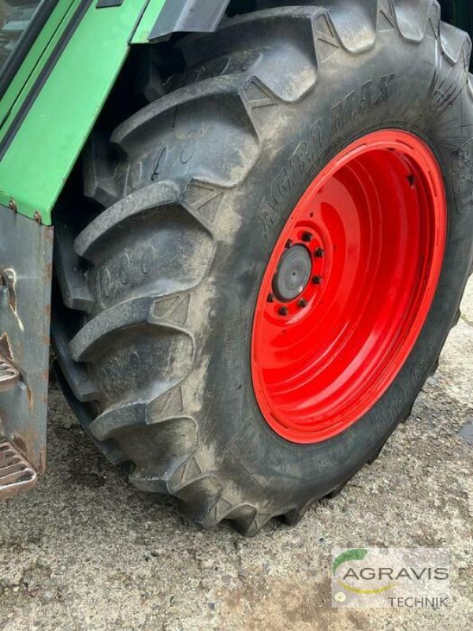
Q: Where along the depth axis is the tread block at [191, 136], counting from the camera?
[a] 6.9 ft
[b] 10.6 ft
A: [a] 6.9 ft
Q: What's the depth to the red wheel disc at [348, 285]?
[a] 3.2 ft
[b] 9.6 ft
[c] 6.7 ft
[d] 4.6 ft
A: [b] 9.6 ft
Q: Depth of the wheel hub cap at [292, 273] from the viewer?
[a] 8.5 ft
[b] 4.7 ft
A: [a] 8.5 ft
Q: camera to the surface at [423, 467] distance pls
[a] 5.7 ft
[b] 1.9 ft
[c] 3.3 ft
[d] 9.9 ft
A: [d] 9.9 ft
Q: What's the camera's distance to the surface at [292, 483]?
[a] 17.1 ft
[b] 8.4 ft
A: [b] 8.4 ft
